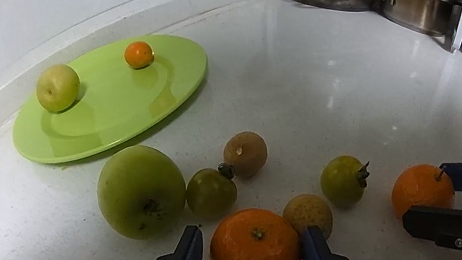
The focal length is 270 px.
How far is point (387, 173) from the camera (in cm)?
17.7
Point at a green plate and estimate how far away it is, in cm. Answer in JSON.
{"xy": [121, 101], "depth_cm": 23.7}
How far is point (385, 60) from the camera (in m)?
0.30
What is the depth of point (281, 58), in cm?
29.3
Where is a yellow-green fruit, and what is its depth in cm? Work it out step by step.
Pixel: (304, 211)
Endpoints: (283, 211), (332, 218)
Span in pixels = sqrt((332 - 283)^2 + (218 - 211)^2) = 49 px
Real span: about 2.6 cm
Distance from the camera = focal length * real span / span in pixels = 270 * 2.6 / 49 = 14.3 cm
